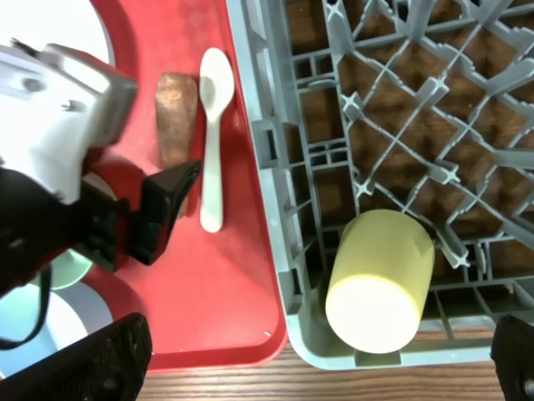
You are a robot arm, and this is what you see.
Which way is the dishwasher rack seen at (471,111) from the hand, and how far along each of the hand's axes? right by 11.4 centimetres, up by 1.7 centimetres, forward by 20.8 centimetres
What's the along-axis gap between the gripper tips and the yellow cup seen at (381,283)? 9.5 centimetres
Which direction, left or right, aligns the end effector with the yellow cup seen at (381,283)? right
